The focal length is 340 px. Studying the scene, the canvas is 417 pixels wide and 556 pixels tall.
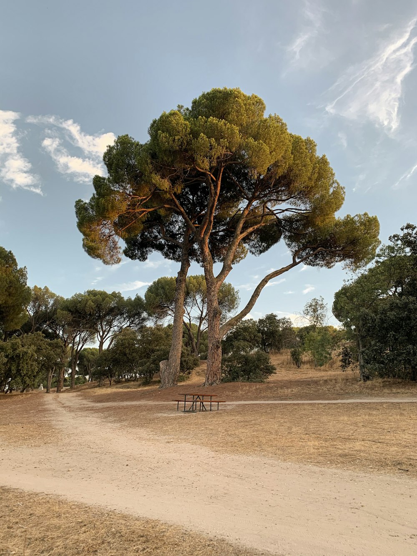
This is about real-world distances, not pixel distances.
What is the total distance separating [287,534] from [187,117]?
625 inches

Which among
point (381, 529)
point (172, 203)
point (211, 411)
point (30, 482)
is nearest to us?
point (381, 529)

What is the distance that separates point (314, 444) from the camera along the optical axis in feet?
16.9

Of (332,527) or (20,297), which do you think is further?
(20,297)

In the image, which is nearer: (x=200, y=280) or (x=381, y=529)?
(x=381, y=529)

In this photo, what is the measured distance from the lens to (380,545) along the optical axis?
7.68ft

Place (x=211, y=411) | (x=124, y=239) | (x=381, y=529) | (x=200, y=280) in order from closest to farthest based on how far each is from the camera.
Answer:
(x=381, y=529)
(x=211, y=411)
(x=124, y=239)
(x=200, y=280)

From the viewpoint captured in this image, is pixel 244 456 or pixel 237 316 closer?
pixel 244 456

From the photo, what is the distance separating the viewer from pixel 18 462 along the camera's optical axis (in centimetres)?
492

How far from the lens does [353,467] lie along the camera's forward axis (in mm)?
4027

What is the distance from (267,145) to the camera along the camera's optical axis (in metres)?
14.3

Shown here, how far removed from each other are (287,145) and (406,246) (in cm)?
678

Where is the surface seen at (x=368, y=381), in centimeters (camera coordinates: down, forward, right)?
(426, 1416, 660)

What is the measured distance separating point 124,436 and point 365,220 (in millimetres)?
14758

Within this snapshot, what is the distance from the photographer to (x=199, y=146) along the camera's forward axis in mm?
13883

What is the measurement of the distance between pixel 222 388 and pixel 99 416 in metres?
5.26

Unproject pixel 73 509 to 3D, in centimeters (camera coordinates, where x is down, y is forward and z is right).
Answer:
(204, 301, -119)

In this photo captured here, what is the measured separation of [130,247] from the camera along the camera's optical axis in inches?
800

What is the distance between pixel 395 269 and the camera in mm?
15086

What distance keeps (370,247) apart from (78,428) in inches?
589

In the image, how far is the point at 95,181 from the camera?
641 inches

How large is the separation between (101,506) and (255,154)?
44.1ft

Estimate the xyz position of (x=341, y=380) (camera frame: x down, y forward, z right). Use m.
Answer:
(4.51, 15.11, 5.89)
